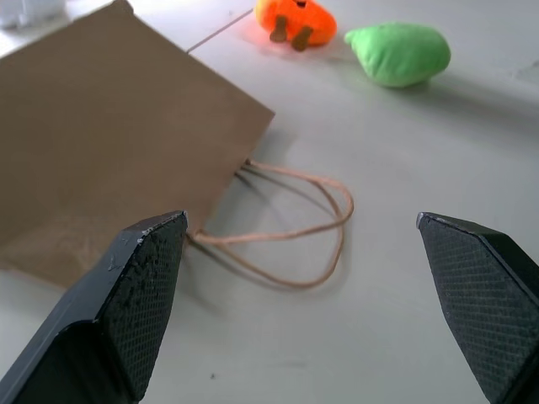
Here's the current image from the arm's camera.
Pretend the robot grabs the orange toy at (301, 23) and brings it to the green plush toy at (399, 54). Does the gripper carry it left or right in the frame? Right.
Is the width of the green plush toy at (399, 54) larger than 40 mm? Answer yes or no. Yes.
